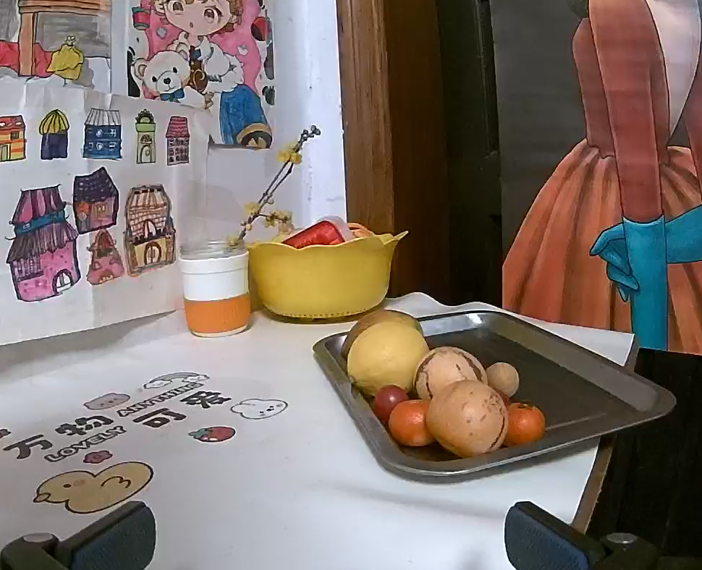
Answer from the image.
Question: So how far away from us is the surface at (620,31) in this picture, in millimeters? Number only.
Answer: 759

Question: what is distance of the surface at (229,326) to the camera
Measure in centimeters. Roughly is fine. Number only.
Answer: 61

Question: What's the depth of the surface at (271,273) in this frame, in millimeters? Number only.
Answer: 640

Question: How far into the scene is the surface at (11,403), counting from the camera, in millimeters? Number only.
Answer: 389

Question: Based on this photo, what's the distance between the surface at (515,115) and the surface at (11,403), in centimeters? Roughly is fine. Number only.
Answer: 85

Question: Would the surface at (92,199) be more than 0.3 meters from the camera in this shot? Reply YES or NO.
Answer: YES.

